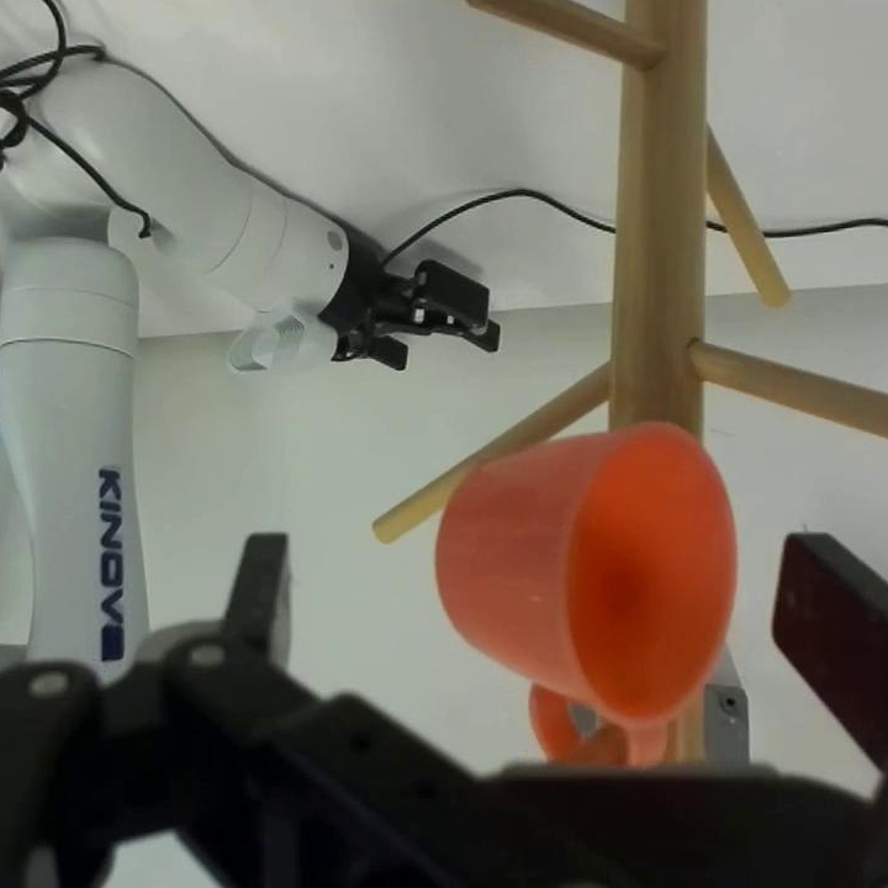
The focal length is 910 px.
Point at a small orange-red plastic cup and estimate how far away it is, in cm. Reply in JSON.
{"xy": [572, 553], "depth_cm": 17.0}
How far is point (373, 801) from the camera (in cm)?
8.3
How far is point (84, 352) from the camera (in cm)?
46.7
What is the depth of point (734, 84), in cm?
45.3
